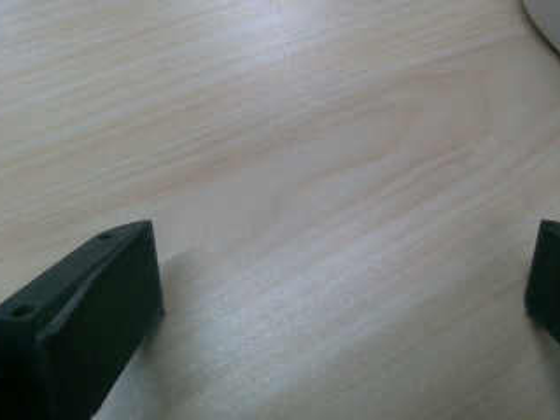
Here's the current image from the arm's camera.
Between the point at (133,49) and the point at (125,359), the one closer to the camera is the point at (125,359).
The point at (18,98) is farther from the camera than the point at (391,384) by 50 millimetres.
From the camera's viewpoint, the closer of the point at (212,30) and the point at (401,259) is the point at (401,259).
